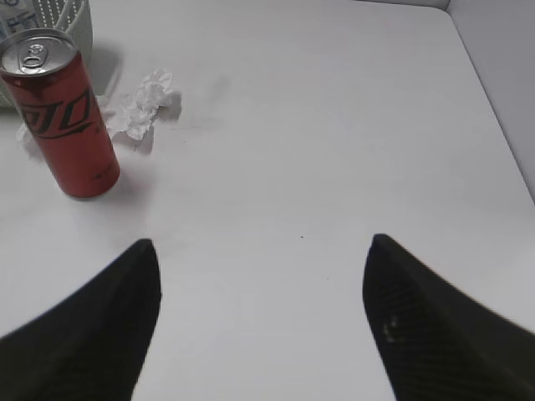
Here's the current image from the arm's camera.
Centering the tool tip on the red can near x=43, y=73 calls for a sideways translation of 14.3 cm to the left.
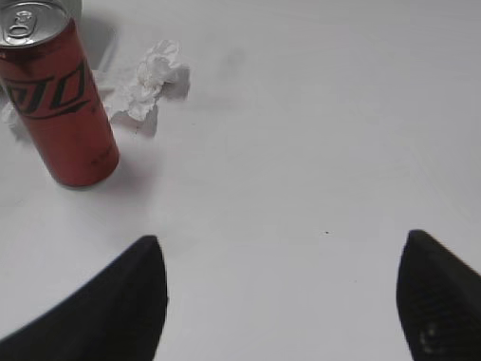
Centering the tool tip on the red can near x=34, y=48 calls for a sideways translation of 14.3 cm to the left.
